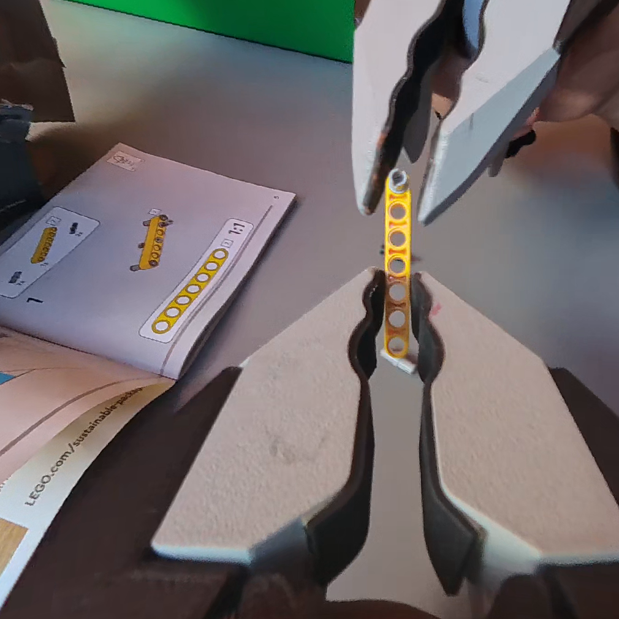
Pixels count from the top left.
**Let me know the depth of the spot at pixel 300,66.**
361 millimetres

**How far away from the viewer does the spot at pixel 206,94 sit?**
333 millimetres

**How far are the spot at pixel 206,94 and the spot at pixel 146,114 from each other?**
40 millimetres

